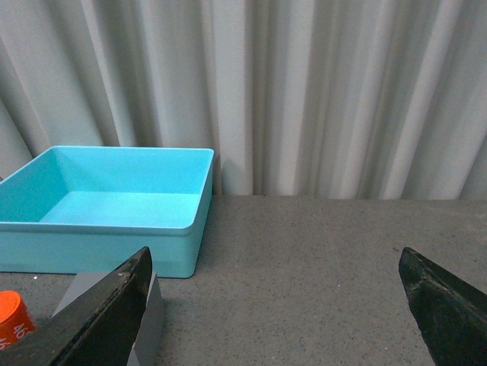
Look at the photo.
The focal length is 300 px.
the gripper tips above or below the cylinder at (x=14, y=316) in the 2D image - above
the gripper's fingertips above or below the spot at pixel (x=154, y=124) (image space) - below
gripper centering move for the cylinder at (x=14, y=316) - 9.1 in to the left / 7.3 in down
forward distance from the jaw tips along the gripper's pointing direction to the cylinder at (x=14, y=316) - 4.4 in
